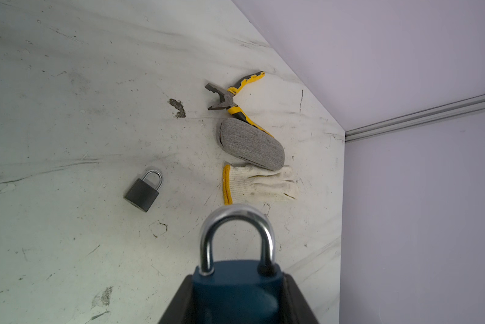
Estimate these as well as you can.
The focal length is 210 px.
For a person standing opposite the camera and facing it, which side of the dark grey padlock located at <142, 194> is the lock located at <237, 287> on from their point of view, left or right?
left
Compared with the dark grey padlock located at <142, 194>, which side edge of the frame is the glove located at <251, 183> closer to, right or left?
right
Judging sizes from this photo as if everything were the same distance away, would you overestimate or underestimate the size of the glove located at <251, 183> relative to the lock located at <237, 287>?
underestimate
Which fits the blank to make this false, closer to or farther from: 'the lock located at <237, 287> is ___ the camera than the dark grey padlock located at <142, 194>'?
farther from
